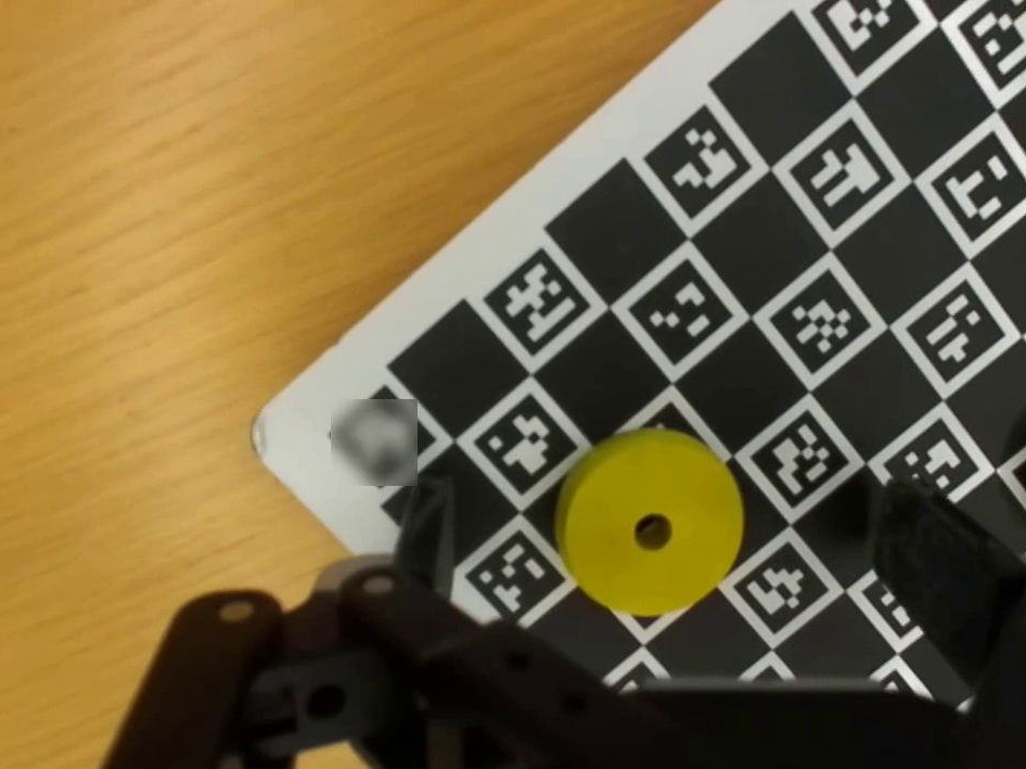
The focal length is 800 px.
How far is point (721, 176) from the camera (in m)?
0.15
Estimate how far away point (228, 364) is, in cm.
17.2
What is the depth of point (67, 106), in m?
0.16
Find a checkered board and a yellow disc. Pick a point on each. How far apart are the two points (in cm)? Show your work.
Checkered board: pixel (850, 247), depth ≈ 15.5 cm
Yellow disc: pixel (649, 516), depth ≈ 15.9 cm
Offset across the image ≈ 6.6 cm
Depth offset = 15.9 - 15.5 = 0.4 cm
Total distance = sqrt(offset across the image^2 + depth offset^2) = sqrt(6.6^2 + 0.4^2) = 6.6 cm
